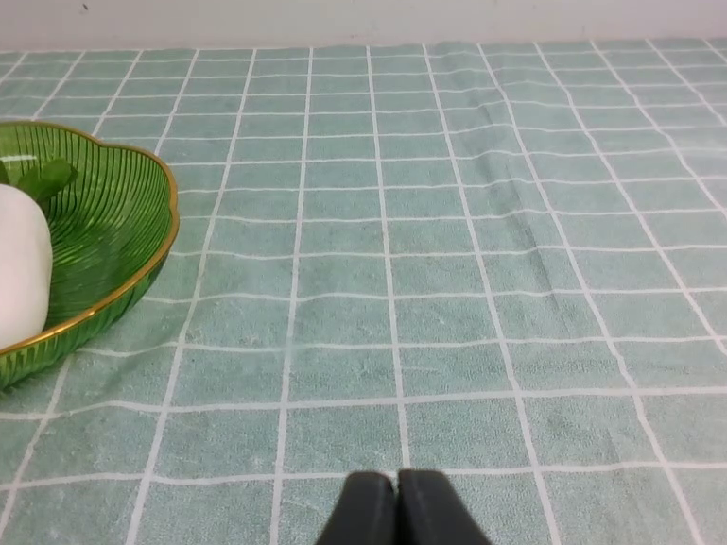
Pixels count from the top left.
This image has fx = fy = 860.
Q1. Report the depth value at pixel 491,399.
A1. 0.355 meters

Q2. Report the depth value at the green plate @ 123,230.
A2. 0.458 meters

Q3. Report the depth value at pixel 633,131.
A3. 0.589 meters

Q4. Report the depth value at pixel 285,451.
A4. 0.330 meters

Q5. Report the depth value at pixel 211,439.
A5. 0.336 meters

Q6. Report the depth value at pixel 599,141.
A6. 0.578 meters

